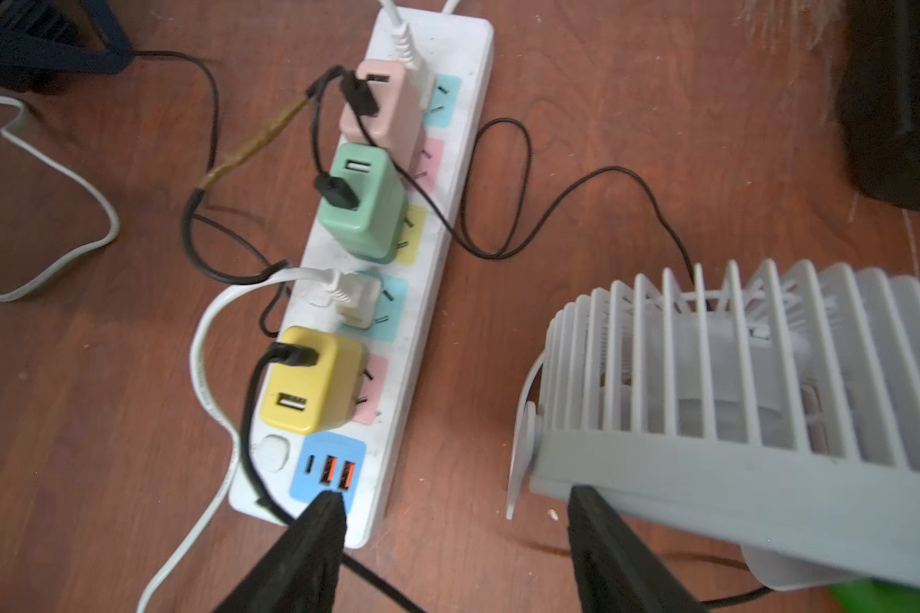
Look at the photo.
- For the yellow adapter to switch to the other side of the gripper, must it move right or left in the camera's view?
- Right
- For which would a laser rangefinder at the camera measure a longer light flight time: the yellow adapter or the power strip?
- The power strip
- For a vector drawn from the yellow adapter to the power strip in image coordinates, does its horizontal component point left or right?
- Right
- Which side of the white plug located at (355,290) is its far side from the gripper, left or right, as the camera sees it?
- Left
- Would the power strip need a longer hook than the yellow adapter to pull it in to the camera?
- Yes
